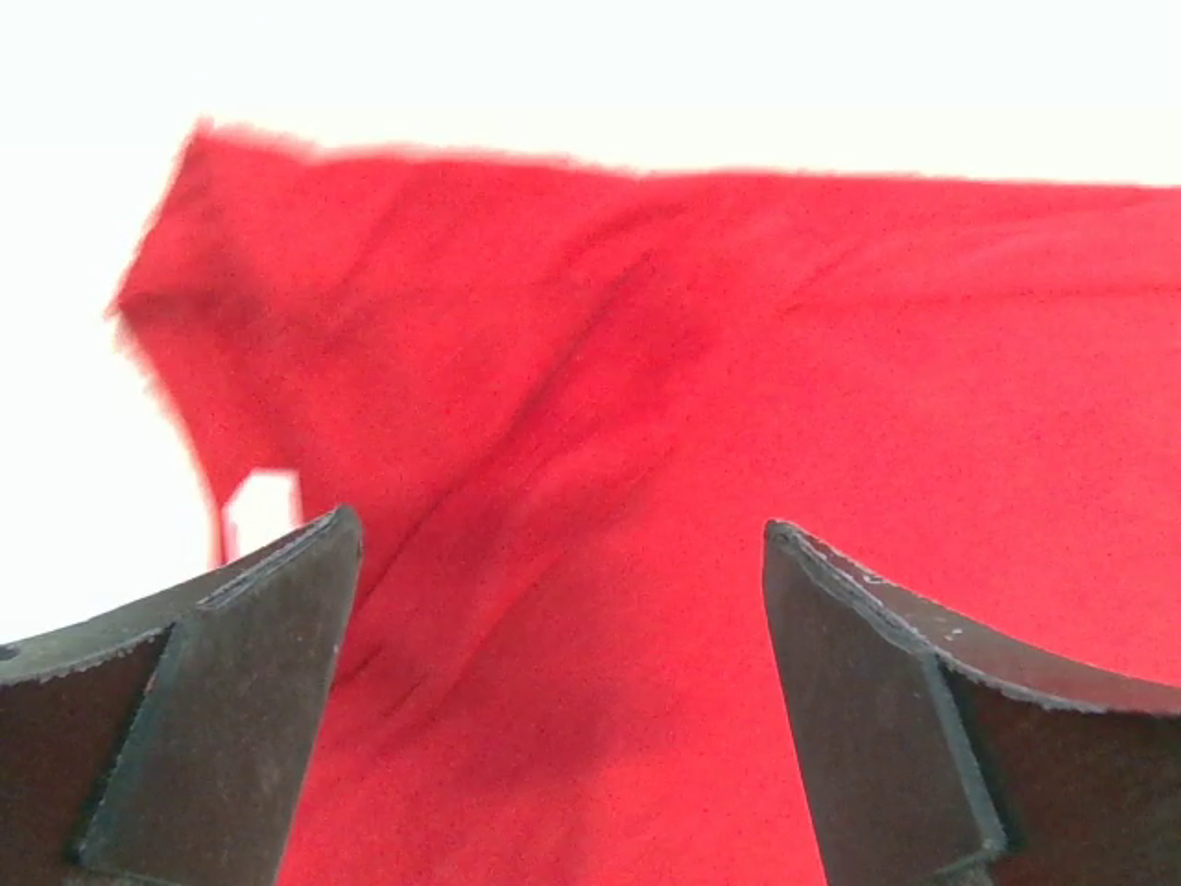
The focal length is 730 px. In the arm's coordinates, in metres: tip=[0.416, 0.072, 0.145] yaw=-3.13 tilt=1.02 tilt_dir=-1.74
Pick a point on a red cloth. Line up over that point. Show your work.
Red cloth: at (563, 379)
Where the gripper would land: (481, 532)
Gap right in the picture ≈ 0.030 m
Gap up in the picture ≈ 0.059 m
Picture right, in the arm's axes = (cos(yaw), sin(yaw)) = (cos(-3.13), sin(-3.13)) = (-1.000, -0.012)
Picture up, in the arm's axes = (-sin(yaw), cos(yaw)) = (0.012, -1.000)
Move = gap right · picture right + gap up · picture up = 0.030 · (-1.000, -0.012) + 0.059 · (0.012, -1.000) = (-0.029, -0.059) m
New position = tip + move = (0.416, 0.072) + (-0.029, -0.059) = (0.387, 0.013) m
Length of the move = √((-0.029)² + (-0.059)²) = 0.066 m
Lined up to begin with (within 0.02 m)? 0.066 ≥ 0.02, so no
